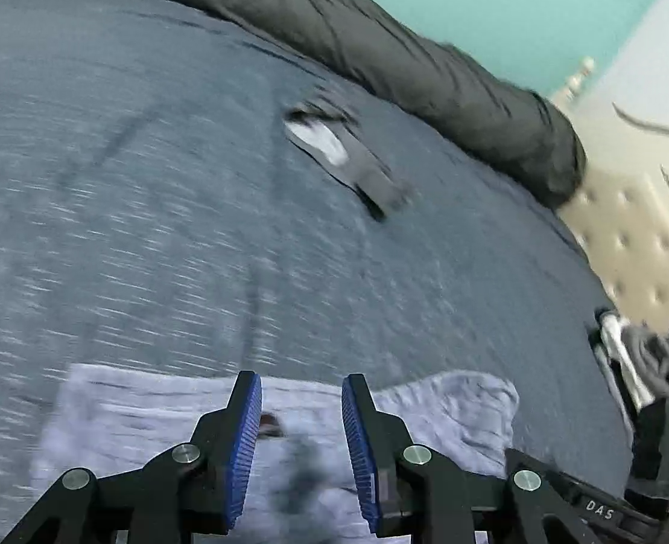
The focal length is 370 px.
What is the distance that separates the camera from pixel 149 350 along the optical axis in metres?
0.170

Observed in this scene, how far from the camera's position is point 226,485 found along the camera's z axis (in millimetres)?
66

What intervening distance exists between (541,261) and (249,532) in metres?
0.754

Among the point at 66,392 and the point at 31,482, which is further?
the point at 66,392

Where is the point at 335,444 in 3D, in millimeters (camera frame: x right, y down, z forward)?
(2, 94, 188)

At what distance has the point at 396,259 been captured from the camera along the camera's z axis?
36.9cm

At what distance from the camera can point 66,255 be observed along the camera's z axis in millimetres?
167

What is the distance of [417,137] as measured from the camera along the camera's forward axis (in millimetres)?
752

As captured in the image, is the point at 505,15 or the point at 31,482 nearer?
the point at 31,482

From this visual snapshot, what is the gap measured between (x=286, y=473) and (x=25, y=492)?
0.127 m

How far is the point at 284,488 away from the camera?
0.158 m

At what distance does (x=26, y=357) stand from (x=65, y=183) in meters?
0.123

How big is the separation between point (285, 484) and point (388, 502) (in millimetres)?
114

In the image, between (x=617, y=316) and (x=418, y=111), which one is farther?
(x=418, y=111)

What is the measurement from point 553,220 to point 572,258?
164mm

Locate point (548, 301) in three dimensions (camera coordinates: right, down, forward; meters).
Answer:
(0.382, 0.049, 0.583)

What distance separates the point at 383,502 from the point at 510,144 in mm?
1043

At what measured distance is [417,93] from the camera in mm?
800

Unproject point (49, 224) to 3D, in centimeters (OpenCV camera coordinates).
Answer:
(-16.5, -3.0, 16.9)

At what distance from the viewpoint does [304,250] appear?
0.955 ft

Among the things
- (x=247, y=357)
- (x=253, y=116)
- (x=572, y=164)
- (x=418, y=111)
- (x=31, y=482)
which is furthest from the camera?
(x=572, y=164)

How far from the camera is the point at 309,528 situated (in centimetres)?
14.9

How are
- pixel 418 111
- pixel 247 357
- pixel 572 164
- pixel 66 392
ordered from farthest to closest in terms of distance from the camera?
1. pixel 572 164
2. pixel 418 111
3. pixel 247 357
4. pixel 66 392
